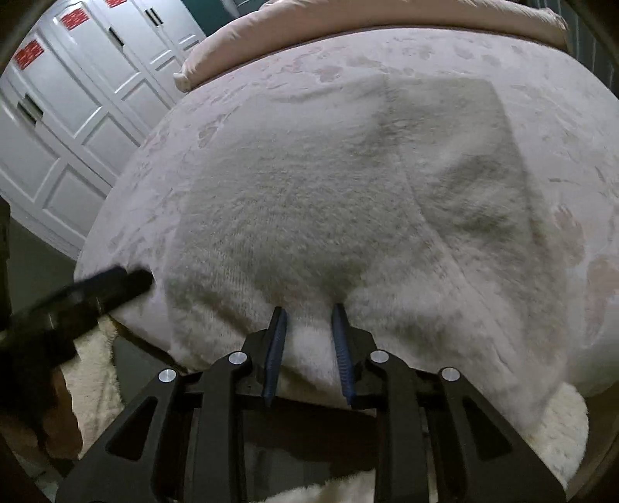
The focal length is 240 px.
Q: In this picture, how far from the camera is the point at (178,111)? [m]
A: 0.62 m
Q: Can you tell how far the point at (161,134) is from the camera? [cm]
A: 56 cm
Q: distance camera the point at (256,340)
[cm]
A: 9 cm
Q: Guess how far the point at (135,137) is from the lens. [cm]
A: 107 cm
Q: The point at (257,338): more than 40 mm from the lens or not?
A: yes
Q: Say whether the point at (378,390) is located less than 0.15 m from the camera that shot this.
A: yes
